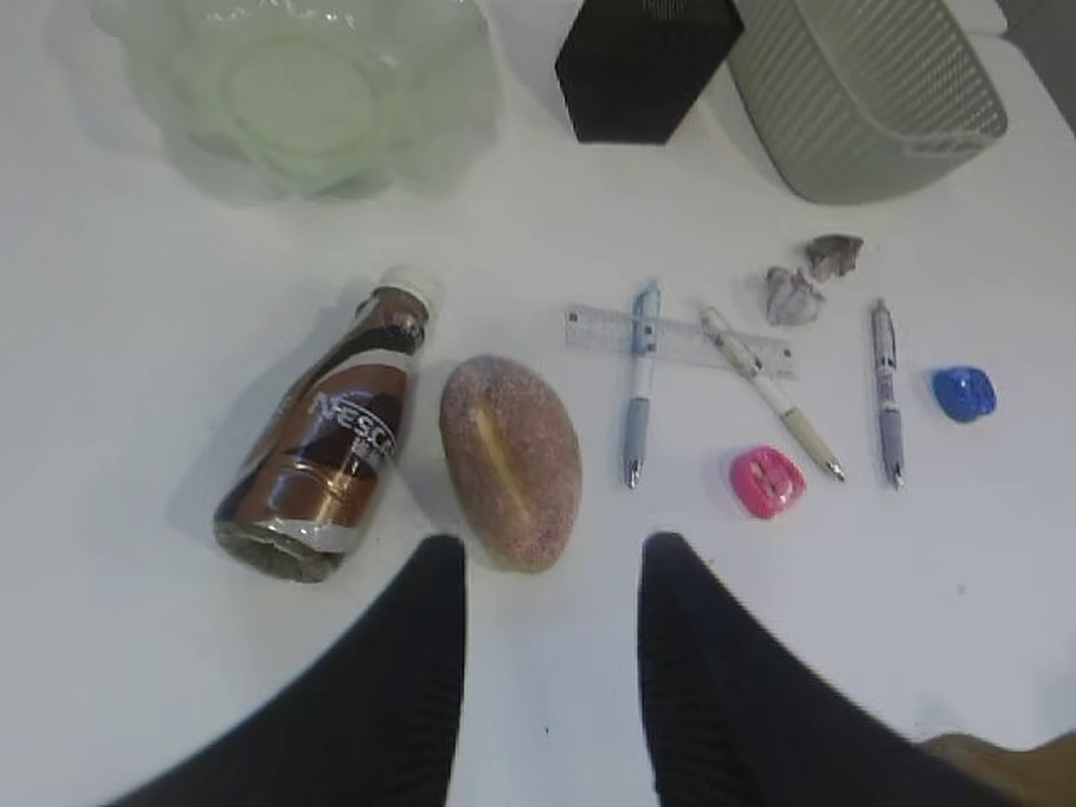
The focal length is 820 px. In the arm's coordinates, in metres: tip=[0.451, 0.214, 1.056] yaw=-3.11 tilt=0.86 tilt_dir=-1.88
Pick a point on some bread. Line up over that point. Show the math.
Bread: pixel (508, 459)
Where the gripper would land: (306, 703)
Gap right in the picture: about 0.071 m
Gap up in the picture: about 0.104 m
Picture right, in the arm's axes = (cos(yaw), sin(yaw)) = (cos(-3.11), sin(-3.11)) = (-1.000, -0.032)
Picture up, in the arm's axes = (-sin(yaw), cos(yaw)) = (0.032, -1.000)
Move = gap right * picture right + gap up * picture up = 0.071 * (-1.000, -0.032) + 0.104 * (0.032, -1.000) = (-0.068, -0.106) m
Target = tip + move = (0.451, 0.214) + (-0.068, -0.106) = (0.383, 0.108) m
Distance to move = sqrt((-0.068)^2 + (-0.106)^2) = 0.126 m
Lined up already (within 0.02 m)? 0.126 >= 0.02, so no
